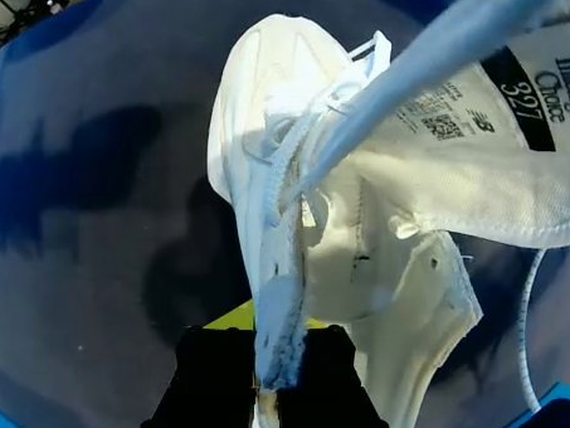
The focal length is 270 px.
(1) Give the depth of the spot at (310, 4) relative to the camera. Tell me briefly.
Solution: The z-distance from the camera to the spot at (310, 4) is 18.8 cm.
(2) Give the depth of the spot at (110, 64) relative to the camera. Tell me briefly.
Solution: The z-distance from the camera to the spot at (110, 64) is 17.6 cm.
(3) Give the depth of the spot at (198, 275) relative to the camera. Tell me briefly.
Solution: The z-distance from the camera to the spot at (198, 275) is 17.9 cm.
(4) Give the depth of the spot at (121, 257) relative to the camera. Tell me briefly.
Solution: The z-distance from the camera to the spot at (121, 257) is 17.6 cm.
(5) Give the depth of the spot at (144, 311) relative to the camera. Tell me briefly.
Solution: The z-distance from the camera to the spot at (144, 311) is 17.6 cm.
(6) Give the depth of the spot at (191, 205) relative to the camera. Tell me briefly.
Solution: The z-distance from the camera to the spot at (191, 205) is 17.9 cm.
